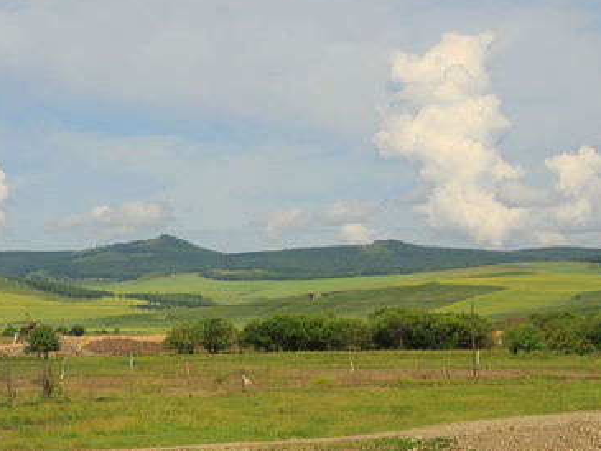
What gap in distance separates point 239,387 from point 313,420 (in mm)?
21836

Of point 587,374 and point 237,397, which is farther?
point 587,374

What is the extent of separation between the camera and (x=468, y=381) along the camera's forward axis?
67.0 metres

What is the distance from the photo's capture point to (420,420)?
42.9m

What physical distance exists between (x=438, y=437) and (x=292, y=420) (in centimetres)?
995

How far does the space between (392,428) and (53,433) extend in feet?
53.1

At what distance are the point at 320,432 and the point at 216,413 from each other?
25.9ft

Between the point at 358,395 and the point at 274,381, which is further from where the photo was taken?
the point at 274,381

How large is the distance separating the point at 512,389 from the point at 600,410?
1349 cm

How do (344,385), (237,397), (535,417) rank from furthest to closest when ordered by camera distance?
(344,385) > (237,397) > (535,417)

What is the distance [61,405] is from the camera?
49.0m

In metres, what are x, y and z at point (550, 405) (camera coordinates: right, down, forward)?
(13.41, 9.78, 47.38)

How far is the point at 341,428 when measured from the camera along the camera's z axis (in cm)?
4069

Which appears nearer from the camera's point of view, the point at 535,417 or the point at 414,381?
the point at 535,417

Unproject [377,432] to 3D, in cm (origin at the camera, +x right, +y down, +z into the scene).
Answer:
(354, 960, 3980)

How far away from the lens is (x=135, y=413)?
149 feet

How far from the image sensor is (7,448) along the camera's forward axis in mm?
35995

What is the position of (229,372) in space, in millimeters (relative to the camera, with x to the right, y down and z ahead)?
(-6648, 13830, 79117)

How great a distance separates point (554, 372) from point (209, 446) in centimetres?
4679

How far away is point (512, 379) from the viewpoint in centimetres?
6745

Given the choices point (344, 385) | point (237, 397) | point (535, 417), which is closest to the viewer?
point (535, 417)

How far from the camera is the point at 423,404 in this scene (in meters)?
49.6

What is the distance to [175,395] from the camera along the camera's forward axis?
54795mm
